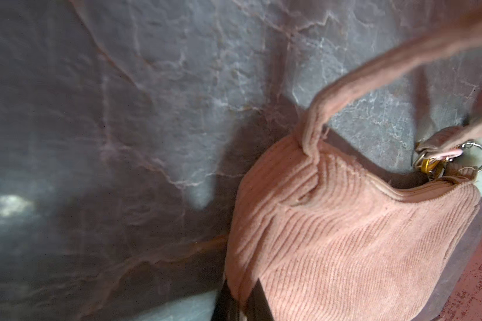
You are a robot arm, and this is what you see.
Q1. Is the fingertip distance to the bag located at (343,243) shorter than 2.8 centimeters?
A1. no

